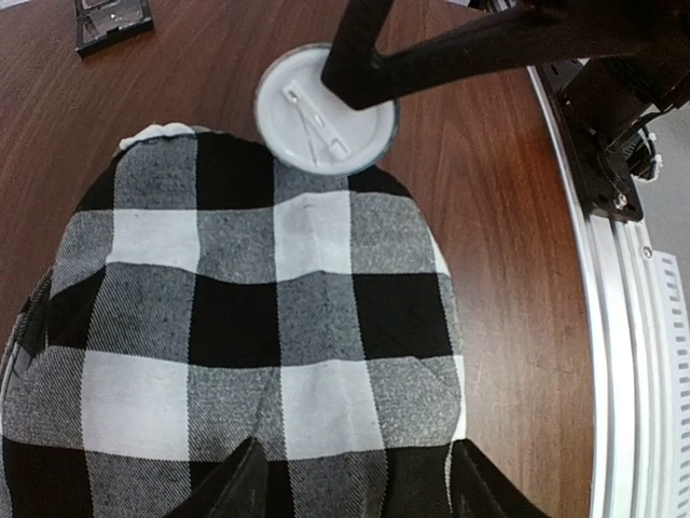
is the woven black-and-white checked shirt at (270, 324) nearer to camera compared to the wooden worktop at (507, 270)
yes

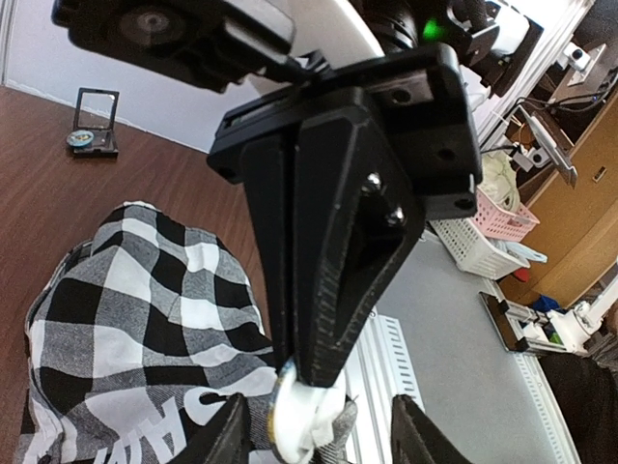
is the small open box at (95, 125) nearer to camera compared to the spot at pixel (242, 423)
no

